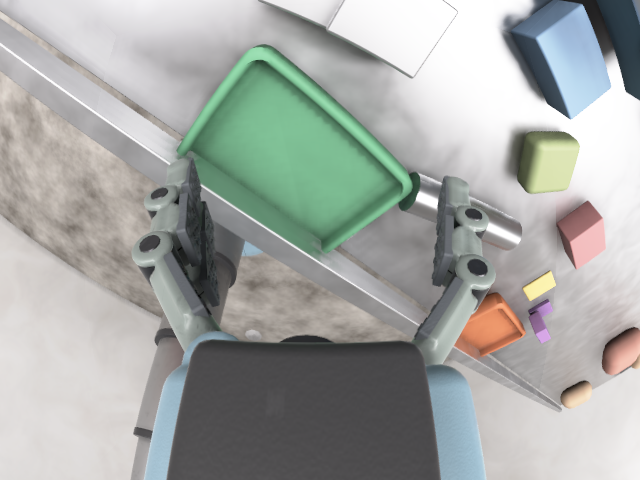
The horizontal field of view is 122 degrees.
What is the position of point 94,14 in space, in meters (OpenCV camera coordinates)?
(-0.173, -0.173, 0.137)

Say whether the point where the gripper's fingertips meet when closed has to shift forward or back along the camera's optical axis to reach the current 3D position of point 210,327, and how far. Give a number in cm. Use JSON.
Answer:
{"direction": "back", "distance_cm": 7.3}

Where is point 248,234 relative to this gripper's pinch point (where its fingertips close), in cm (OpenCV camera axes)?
(-5.9, 2.0, 9.6)

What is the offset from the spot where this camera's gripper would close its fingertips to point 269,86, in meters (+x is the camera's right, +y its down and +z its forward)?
(-0.035, -0.082, 0.044)

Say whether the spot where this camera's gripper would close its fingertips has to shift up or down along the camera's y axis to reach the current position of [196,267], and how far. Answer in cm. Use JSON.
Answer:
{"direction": "down", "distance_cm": 3.5}

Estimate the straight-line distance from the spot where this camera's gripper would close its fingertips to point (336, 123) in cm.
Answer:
8.7

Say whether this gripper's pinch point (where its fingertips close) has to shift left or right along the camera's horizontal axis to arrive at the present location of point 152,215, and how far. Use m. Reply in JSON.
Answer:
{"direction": "left", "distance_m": 0.066}

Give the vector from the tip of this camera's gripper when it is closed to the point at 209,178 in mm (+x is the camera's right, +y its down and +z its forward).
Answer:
(-85, -23, 72)

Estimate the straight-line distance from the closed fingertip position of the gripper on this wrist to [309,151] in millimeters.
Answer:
91

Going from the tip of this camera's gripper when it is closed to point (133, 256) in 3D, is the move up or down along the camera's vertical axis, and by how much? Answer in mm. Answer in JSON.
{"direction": "down", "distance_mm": 29}

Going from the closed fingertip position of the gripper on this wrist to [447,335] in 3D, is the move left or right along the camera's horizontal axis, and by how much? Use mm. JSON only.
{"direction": "right", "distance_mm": 36}

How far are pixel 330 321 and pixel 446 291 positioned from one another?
6.439ft

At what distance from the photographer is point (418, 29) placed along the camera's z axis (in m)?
0.125

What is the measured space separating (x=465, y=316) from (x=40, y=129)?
69.82 inches

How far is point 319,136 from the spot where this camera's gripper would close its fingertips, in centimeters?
8.8

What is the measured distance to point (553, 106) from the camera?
175 millimetres

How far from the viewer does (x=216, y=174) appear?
0.225 m

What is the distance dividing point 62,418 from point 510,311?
2.205 metres

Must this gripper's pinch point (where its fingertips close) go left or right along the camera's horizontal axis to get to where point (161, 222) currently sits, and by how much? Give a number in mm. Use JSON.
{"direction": "left", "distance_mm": 57}

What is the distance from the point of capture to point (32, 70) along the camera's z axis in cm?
12.6
